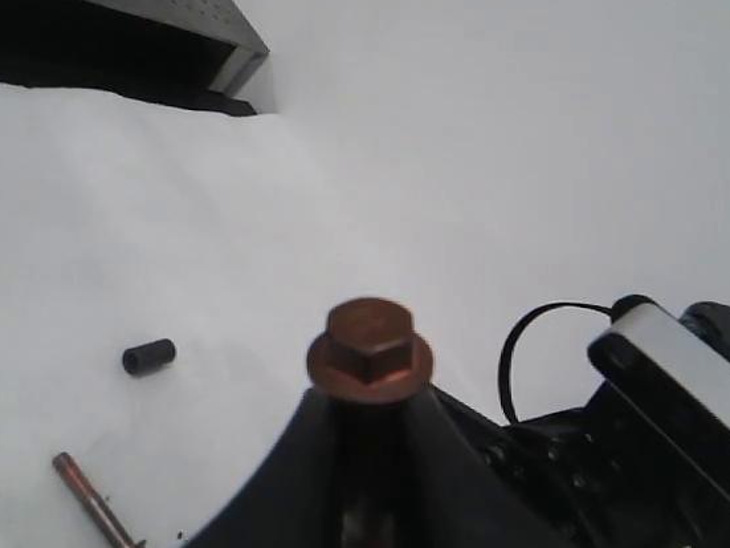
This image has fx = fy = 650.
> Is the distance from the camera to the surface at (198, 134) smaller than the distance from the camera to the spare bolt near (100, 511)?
No
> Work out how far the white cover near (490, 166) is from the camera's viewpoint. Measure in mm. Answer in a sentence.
Measured from the camera, the white cover near (490, 166) is 747 millimeters away.
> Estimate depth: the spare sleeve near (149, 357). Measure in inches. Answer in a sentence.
The z-distance from the camera to the spare sleeve near (149, 357) is 17.1 inches.
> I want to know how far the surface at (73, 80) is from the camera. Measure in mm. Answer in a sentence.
The surface at (73, 80) is at a depth of 602 millimeters.
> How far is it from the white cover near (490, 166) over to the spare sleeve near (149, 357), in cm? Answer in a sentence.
A straight line from the white cover near (490, 166) to the spare sleeve near (149, 357) would be 46.0 centimeters long.
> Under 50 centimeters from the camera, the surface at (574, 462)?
Yes
